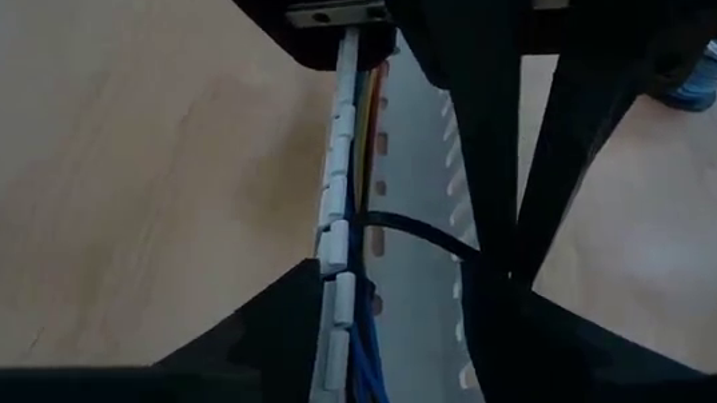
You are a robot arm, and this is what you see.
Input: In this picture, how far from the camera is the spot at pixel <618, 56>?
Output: About 10.3 cm
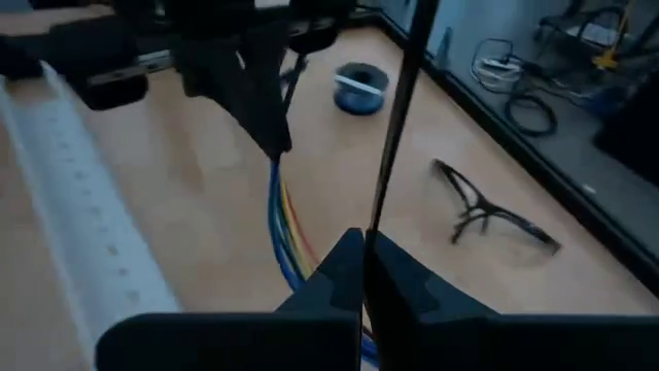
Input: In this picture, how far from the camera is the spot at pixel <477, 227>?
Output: About 34.9 cm
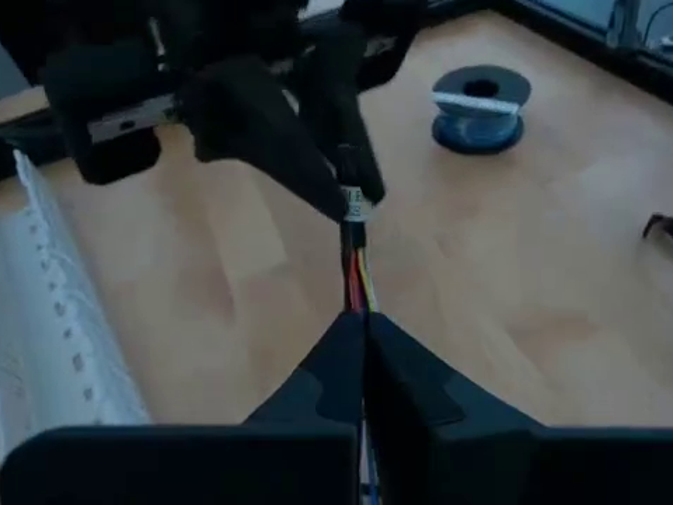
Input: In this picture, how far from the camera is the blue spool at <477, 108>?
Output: About 31.6 cm
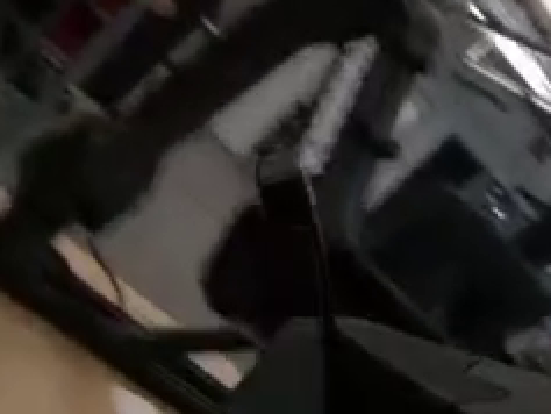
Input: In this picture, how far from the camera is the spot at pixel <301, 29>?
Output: About 51.7 cm
